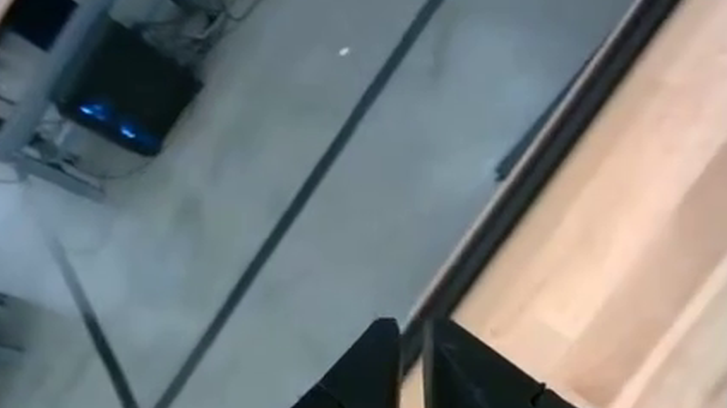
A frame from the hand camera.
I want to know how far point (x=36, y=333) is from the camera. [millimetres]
2788 millimetres.
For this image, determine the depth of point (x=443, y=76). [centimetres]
184.7 centimetres.
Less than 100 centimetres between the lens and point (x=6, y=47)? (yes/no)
No.
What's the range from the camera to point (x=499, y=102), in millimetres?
1667 millimetres.
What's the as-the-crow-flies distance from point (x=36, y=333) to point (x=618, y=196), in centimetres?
308.4 centimetres.
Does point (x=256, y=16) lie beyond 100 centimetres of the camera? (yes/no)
Yes.
